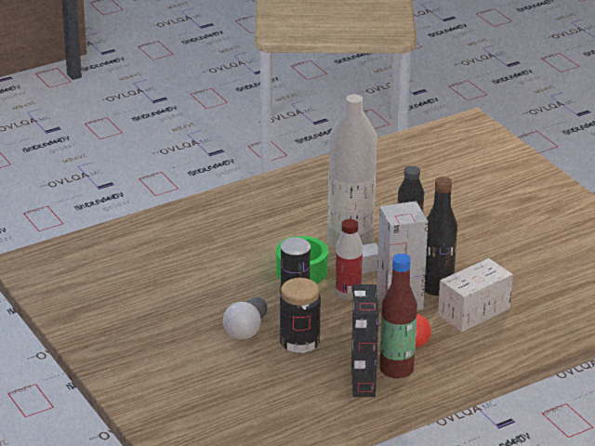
### Guess how far the bottle at (348, 259) is from the lens. I need it in m.
The depth is 3.39 meters.

### Need depth of the point at (267, 128) from the camera. I need it in m.
Roughly 5.22 meters.

### Can you tell how far the ball at (242, 321) is from the camera? I need it in m.
Depth: 3.30 meters.

### Less than 6.2 meters from the camera: is that where the jar at (299, 315) is?
yes

### Quick one: depth of the point at (433, 215)? I need it in m.
Roughly 3.38 meters from the viewpoint.

### Could you estimate how far the point at (322, 276) is from the camera? I need it in m.
Approximately 3.49 meters.

### Is the point at (210, 119) nearer than 3 meters to the camera or not?
no

